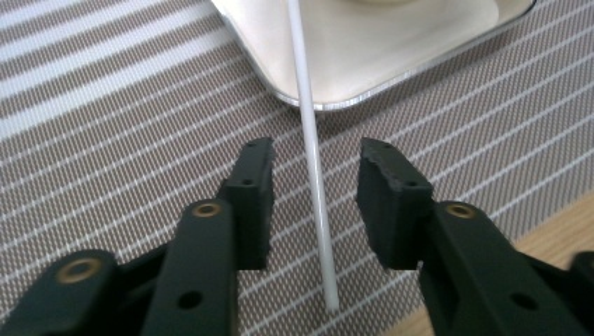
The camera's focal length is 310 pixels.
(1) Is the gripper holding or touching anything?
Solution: No, its jaws are open and nothing is gripped between them.
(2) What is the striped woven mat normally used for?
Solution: Protecting a table under dishes
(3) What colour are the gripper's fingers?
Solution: Black
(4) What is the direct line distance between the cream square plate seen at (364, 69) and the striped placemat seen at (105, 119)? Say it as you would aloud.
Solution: five inches
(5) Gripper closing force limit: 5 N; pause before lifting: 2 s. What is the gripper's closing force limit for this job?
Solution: The closing force limit is 5 N.
